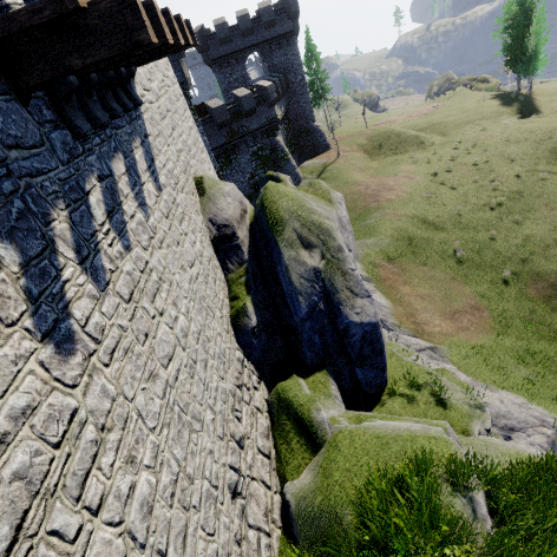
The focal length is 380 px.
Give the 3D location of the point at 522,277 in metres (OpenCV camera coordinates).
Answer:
(17.25, 0.00, 25.75)

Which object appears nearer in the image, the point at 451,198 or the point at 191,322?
the point at 191,322

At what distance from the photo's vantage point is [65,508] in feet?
10.9

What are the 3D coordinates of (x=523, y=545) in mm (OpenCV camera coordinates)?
(3880, 4233, 5373)

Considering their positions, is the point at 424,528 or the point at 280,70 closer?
the point at 424,528

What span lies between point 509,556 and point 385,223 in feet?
85.7

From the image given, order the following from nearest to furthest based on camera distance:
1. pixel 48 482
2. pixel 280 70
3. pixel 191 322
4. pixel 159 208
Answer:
pixel 48 482, pixel 191 322, pixel 159 208, pixel 280 70

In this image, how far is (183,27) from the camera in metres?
8.23

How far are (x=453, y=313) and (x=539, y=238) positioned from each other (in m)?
12.0

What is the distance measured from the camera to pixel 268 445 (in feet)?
29.6

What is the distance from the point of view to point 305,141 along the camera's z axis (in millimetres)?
49257

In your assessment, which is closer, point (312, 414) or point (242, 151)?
point (312, 414)

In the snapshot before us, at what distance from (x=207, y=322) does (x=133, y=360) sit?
3742 mm

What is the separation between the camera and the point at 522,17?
54.8 meters

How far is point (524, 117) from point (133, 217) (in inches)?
2186

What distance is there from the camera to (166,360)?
20.7 feet

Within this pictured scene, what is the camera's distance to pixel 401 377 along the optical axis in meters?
13.8

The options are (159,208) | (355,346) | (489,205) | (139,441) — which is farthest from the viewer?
(489,205)

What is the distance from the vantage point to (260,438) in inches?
353

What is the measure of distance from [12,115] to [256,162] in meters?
37.5

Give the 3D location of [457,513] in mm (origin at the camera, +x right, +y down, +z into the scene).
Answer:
(2632, 3466, 5096)

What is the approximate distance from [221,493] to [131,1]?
7.16m

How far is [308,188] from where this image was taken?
15228 mm
